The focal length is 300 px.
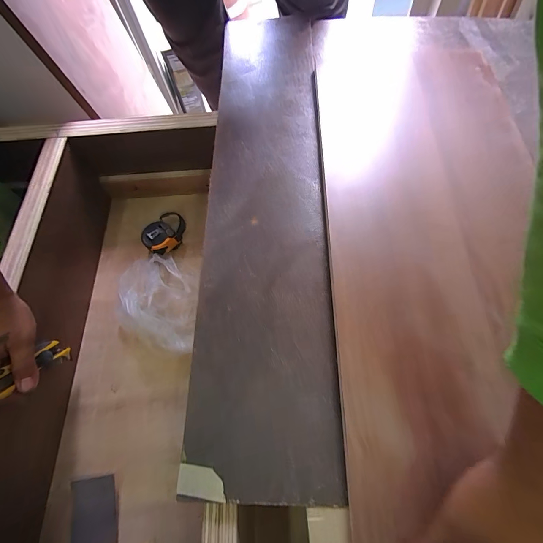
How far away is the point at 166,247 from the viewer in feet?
1.853

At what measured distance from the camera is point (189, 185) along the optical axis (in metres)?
0.615

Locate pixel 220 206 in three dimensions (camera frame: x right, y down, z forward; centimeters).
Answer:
(-7.2, -9.1, 41.5)

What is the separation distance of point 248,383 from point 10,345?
11.21 inches

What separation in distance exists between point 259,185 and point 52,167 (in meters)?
0.344

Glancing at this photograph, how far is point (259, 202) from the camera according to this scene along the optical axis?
16.37 inches

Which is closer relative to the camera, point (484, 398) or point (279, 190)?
point (484, 398)

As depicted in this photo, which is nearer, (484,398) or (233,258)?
(484,398)

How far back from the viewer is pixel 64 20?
504 millimetres

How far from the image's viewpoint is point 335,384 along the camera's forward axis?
0.316 metres

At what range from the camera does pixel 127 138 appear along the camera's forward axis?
63.0 centimetres

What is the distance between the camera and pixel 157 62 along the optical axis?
0.889 meters

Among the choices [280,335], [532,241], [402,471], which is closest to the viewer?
[532,241]

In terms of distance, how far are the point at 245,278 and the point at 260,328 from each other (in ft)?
0.216

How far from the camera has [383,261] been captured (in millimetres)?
346

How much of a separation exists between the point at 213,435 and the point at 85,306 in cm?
36.4

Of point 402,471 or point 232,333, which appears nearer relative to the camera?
point 402,471

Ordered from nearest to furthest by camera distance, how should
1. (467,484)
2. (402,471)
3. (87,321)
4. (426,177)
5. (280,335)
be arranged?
(467,484) → (402,471) → (280,335) → (426,177) → (87,321)

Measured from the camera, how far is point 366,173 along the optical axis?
396mm

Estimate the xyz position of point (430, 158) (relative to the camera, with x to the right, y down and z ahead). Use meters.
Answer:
(0.212, -0.150, 0.395)

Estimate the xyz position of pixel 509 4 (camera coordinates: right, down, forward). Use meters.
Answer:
(0.520, -0.583, 0.648)

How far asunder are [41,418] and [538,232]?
582 millimetres

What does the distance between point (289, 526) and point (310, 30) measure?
803 mm
